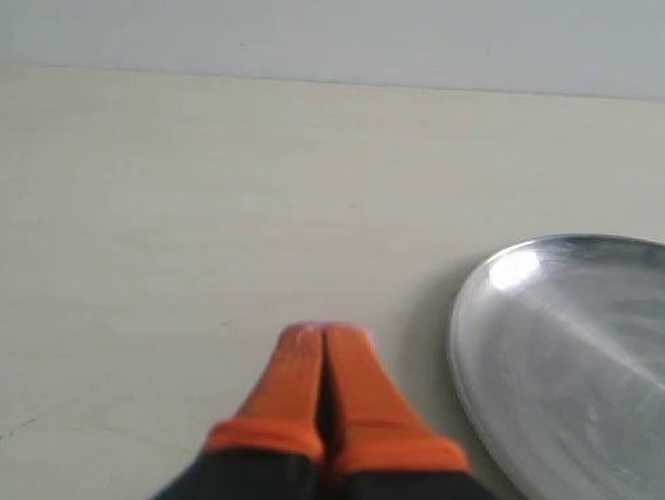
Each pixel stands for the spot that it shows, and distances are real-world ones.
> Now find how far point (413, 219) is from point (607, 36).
33.2 cm
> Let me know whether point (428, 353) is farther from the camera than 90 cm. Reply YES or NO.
NO
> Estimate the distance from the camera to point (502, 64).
65.4 cm
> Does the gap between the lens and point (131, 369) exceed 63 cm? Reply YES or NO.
NO
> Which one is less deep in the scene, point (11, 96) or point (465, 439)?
point (465, 439)
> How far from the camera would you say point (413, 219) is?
47.3 cm
